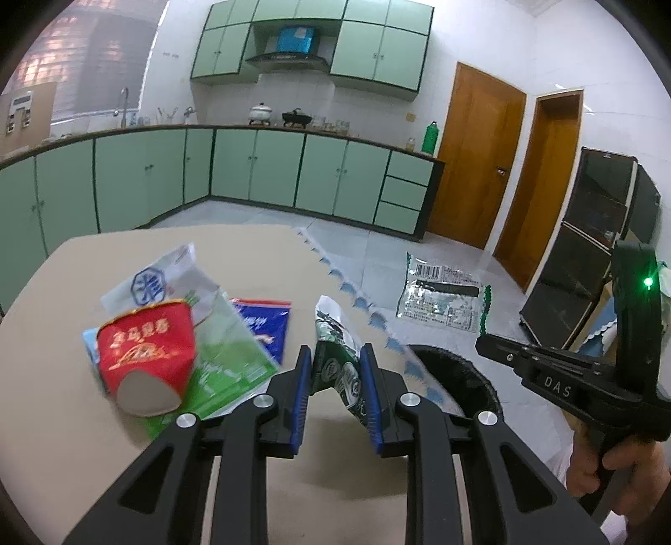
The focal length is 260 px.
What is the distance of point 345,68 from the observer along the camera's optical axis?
1.607 meters

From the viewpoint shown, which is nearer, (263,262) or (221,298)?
(221,298)

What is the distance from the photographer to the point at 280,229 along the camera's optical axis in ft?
1.581

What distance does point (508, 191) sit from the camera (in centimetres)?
220.0

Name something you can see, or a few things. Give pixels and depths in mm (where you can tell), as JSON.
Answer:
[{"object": "white lidded pot", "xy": [261, 112], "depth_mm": 1985}, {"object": "dark range hood", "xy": [289, 59]}, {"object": "black wok", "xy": [297, 118], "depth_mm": 1966}]

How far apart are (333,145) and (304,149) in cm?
25.0

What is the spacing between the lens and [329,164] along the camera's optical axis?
6.521 ft

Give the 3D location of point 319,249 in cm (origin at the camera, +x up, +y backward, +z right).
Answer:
(5.9, -42.7, -2.8)

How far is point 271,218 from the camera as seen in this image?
2.044 meters

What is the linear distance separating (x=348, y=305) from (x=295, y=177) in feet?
6.715

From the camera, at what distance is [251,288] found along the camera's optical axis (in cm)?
31.0

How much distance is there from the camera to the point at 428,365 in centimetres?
58.9

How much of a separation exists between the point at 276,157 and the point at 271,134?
21.9cm

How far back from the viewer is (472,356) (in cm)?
102.8

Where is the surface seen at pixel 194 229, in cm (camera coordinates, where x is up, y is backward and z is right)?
(10.7, -42.9, -27.0)

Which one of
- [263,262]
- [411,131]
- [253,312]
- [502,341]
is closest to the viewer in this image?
[502,341]

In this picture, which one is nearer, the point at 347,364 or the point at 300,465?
the point at 347,364

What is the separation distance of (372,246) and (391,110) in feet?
4.835
